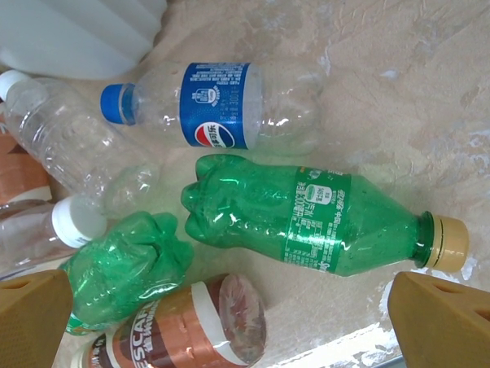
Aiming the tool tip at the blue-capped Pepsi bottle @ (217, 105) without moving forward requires 0.8 cm left and 2.0 cm up.
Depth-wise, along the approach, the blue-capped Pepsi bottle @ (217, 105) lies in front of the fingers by 12.3 cm.
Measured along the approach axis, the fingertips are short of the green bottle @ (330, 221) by 7.1 cm.
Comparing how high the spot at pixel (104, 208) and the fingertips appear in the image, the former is higher.
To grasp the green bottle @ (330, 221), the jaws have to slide right.
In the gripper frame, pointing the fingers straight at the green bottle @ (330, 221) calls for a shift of 5.3 cm right and 2.8 cm down.
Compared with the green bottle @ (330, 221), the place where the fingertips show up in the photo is lower.
